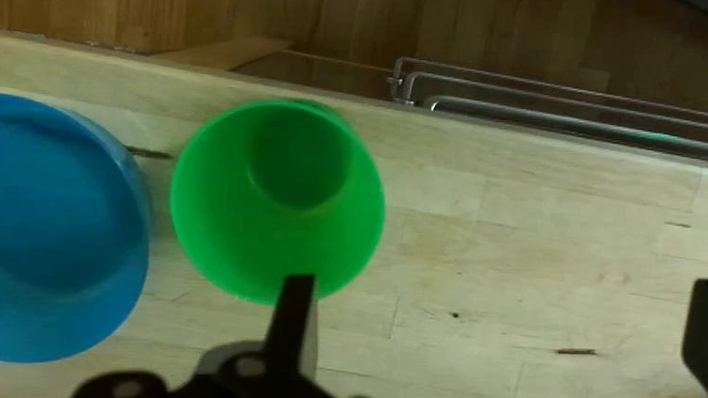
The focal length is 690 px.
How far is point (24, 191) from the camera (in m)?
0.328
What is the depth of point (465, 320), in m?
0.350
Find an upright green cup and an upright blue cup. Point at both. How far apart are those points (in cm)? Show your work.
Upright green cup: pixel (276, 194), depth ~ 32.8 cm
Upright blue cup: pixel (3, 229), depth ~ 33.3 cm
Gap across the image ~ 13.3 cm
Depth gap = 33.3 - 32.8 = 0.5 cm
Total distance = sqrt(gap across the image**2 + depth gap**2) = sqrt(13.3**2 + 0.5**2) = 13.3 cm
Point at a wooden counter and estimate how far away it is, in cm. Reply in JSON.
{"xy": [561, 204], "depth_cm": 33.2}
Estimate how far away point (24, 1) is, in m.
1.147
